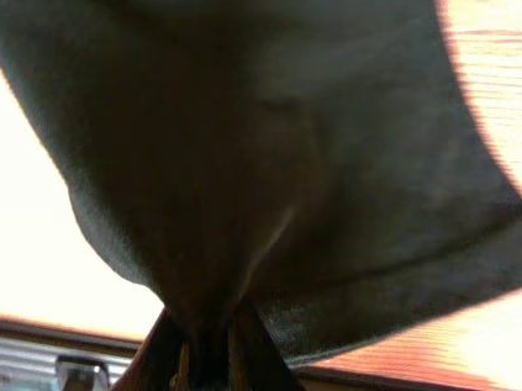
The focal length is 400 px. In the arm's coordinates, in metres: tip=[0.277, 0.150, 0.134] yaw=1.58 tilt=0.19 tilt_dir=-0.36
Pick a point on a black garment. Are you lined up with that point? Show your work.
Black garment: at (233, 84)
Going straight down, the gripper lands at: (225, 100)
Error right in the image ≈ 0.003 m
Error up in the image ≈ 0.007 m
Image right, in the arm's axes = (cos(yaw), sin(yaw)) = (cos(1.58), sin(1.58)) = (-0.009, 1.000)
Image up, in the arm's axes = (-sin(yaw), cos(yaw)) = (-1.000, -0.009)
Move = error right * image right + error up * image up = 0.003 * (-0.009, 1.000) + 0.007 * (-1.000, -0.009) = (-0.007, 0.003) m
Goal = tip + move = (0.277, 0.150) + (-0.007, 0.003) = (0.270, 0.153) m
Length of the move = sqrt((-0.007)^2 + 0.003^2) = 0.008 m
Lined up (within 0.02 m)? 0.008 < 0.02, so yes
